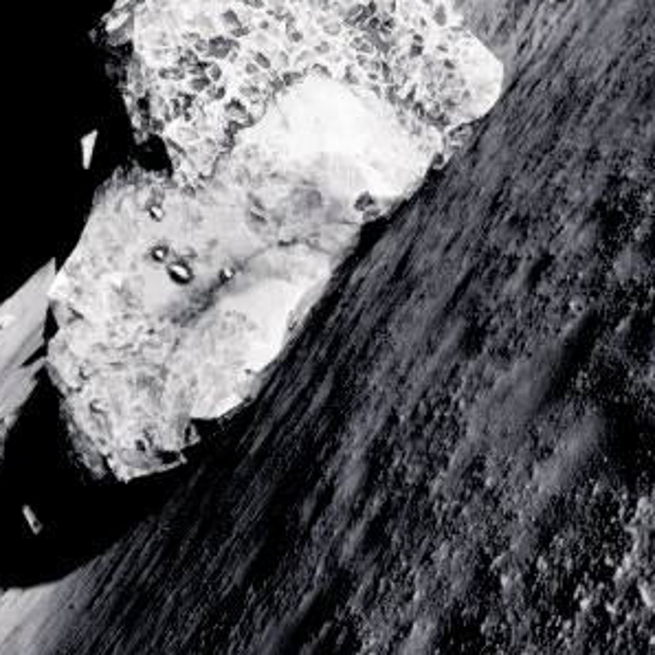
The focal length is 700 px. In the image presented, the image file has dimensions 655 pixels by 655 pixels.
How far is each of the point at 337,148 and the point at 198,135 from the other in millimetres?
2787

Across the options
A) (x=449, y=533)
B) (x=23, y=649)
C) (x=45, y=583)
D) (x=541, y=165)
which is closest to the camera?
(x=449, y=533)

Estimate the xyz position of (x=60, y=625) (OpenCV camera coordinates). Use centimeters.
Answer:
(-758, 852, 1945)

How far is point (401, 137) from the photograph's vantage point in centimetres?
1569

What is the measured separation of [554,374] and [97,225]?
488 inches

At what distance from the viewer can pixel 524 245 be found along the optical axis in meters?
9.98

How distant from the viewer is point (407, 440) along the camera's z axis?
8.46 metres

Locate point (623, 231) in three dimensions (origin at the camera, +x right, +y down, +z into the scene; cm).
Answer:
(329, -102, 785)

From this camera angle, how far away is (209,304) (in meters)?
16.1

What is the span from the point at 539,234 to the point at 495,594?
19.7ft

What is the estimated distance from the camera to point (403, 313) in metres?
12.3

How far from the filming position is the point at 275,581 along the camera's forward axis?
8641 mm

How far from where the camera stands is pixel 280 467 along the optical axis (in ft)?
39.3

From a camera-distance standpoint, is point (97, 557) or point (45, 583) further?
point (45, 583)

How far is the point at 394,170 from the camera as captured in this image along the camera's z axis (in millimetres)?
15010

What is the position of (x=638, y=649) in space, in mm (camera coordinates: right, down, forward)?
(1766, 1828, 3661)

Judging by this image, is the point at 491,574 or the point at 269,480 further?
the point at 269,480

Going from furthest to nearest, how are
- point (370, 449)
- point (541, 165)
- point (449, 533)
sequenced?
point (541, 165) > point (370, 449) > point (449, 533)

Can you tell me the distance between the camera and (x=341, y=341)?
14.5m

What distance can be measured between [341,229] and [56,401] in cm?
845

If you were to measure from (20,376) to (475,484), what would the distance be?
49833mm

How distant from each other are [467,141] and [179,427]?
950 centimetres

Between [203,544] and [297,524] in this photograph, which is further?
[203,544]
